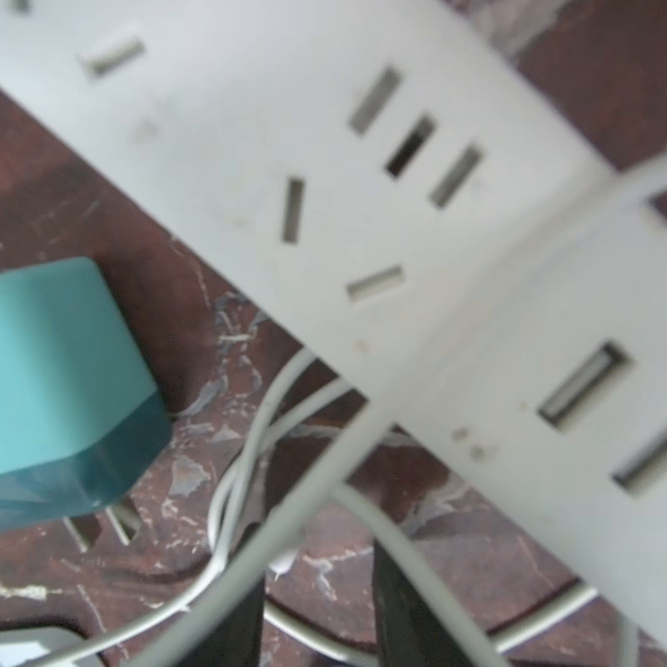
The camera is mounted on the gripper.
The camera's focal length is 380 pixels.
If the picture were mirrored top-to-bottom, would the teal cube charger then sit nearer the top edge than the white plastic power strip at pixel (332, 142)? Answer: Yes
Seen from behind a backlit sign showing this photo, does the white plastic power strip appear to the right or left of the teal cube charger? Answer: Left
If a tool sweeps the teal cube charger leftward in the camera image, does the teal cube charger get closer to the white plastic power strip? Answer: No
